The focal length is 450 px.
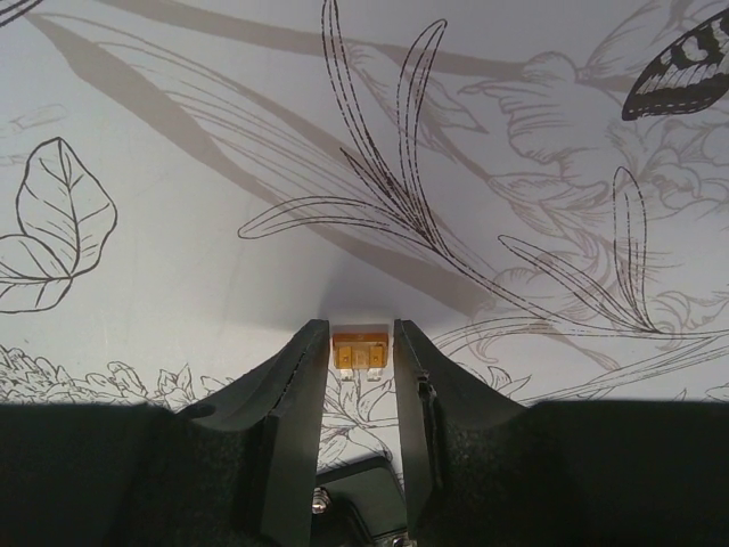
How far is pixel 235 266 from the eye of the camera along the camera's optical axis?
0.143 m

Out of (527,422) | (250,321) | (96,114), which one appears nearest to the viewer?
(527,422)

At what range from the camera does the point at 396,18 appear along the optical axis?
0.120m

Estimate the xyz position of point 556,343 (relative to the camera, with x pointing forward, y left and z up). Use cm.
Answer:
(15.9, -6.7, -2.4)

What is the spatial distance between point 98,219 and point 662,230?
0.589ft

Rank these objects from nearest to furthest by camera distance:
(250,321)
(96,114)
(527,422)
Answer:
(527,422)
(96,114)
(250,321)

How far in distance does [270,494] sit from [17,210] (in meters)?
0.127

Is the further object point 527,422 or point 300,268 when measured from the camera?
point 300,268

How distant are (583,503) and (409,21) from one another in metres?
0.124

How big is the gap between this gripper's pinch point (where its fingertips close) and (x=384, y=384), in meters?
0.028

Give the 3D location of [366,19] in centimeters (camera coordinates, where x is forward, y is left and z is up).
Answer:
(12.0, 0.1, 6.9)

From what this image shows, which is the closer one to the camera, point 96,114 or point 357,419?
point 96,114

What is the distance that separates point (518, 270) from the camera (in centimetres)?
14.8

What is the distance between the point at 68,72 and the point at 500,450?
142 mm

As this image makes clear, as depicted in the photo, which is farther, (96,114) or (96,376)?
(96,376)

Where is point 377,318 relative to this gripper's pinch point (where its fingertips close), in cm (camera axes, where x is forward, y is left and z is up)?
(0.3, -0.9, 0.4)

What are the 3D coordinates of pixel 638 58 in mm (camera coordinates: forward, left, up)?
(127, -77, 62)

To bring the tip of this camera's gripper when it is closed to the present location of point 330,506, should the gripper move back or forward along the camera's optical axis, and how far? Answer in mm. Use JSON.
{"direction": "forward", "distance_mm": 24}

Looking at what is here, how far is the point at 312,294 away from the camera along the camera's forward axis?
148 millimetres

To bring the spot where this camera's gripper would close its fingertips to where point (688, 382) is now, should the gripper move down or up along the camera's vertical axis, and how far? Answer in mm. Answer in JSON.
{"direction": "down", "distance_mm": 22}

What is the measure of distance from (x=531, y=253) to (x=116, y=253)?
0.435 ft

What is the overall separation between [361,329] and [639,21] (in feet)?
0.401

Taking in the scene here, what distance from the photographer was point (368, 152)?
0.132m

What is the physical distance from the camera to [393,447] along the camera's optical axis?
0.173m

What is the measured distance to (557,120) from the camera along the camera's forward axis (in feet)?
0.432

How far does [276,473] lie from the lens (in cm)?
6.2

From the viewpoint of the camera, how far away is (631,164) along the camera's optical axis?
13.8cm
